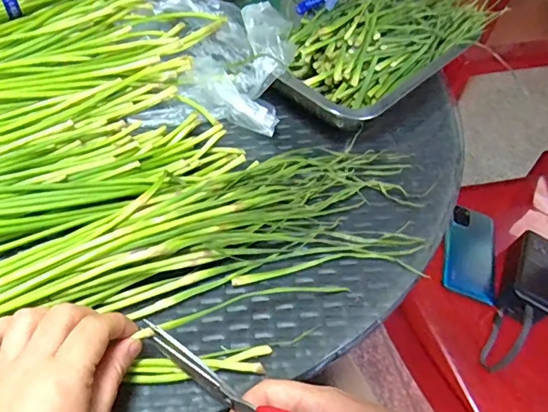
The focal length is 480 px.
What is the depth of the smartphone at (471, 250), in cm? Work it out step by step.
Edges: (468, 209), (468, 297)
Actual size across the line of sight ≈ 13.1 cm
Apparent size = 297 − 209 = 88 px
Distance = focal length × actual size / apparent size = 480 × 13.1 / 88 = 71.5 cm
